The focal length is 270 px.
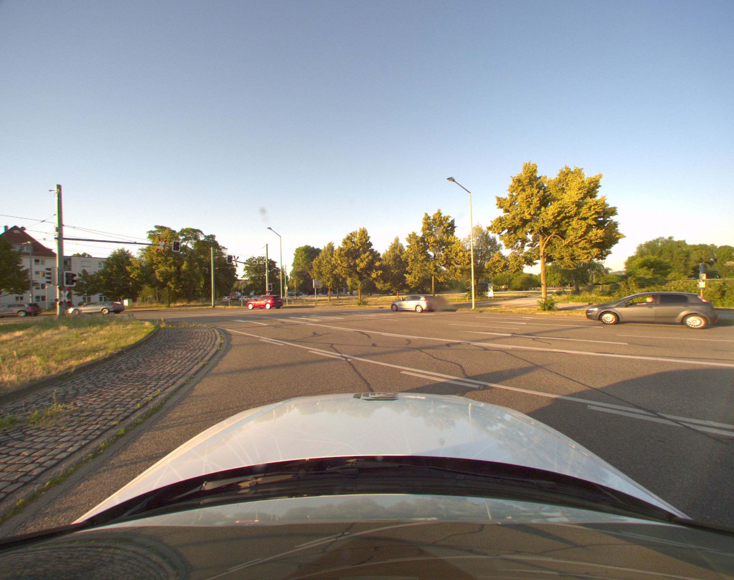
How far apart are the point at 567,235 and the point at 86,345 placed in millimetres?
22996

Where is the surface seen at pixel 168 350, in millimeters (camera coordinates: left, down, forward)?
(5329, 1610, 7171)

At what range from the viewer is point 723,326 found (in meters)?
11.1

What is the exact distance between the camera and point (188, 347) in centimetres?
766

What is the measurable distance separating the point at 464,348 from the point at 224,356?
6145 millimetres

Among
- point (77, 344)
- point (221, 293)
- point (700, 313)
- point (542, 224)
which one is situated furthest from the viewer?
point (221, 293)

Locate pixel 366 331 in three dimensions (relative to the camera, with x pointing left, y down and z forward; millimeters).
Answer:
(240, 1696, 10989)

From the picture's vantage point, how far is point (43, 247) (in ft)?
207

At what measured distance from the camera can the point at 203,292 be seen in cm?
5641

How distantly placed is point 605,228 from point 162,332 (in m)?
24.8

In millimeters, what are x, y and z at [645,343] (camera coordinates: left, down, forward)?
(-7867, 1553, 7909)

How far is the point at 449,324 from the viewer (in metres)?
12.8

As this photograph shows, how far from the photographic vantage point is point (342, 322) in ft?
47.3

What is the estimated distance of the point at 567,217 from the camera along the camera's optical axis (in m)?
16.9

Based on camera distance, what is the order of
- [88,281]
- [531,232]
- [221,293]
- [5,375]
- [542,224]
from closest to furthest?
[5,375]
[542,224]
[531,232]
[88,281]
[221,293]

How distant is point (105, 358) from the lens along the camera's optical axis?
593cm

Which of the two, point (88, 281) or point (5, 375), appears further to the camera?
point (88, 281)

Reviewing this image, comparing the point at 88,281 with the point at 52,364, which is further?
the point at 88,281

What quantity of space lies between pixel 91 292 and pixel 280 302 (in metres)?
29.1

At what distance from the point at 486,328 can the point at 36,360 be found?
42.6ft

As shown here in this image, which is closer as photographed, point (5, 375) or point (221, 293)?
point (5, 375)

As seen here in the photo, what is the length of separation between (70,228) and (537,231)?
3059cm

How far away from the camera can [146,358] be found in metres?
6.31
